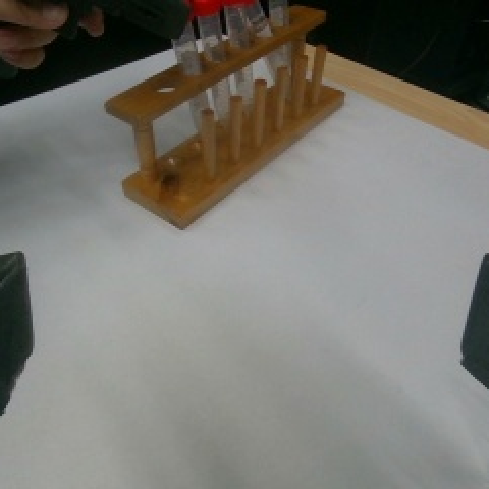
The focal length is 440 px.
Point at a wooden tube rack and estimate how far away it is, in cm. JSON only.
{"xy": [184, 178], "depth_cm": 35.5}
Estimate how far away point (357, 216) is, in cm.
33.4
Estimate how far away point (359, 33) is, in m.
1.431
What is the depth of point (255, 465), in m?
0.213
